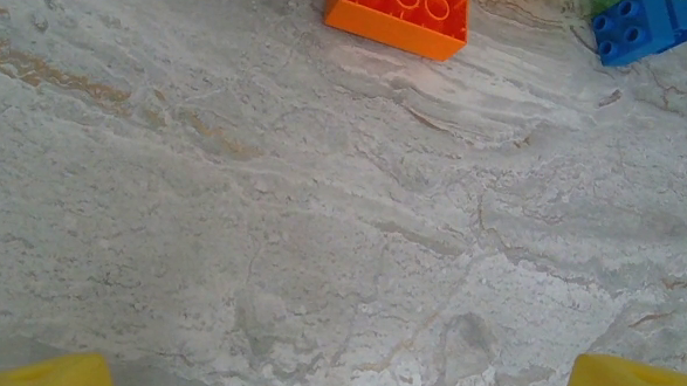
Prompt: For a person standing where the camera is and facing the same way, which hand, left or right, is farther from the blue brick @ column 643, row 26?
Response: Left.

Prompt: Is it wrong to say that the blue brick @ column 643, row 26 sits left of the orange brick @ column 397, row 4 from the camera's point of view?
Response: Yes.

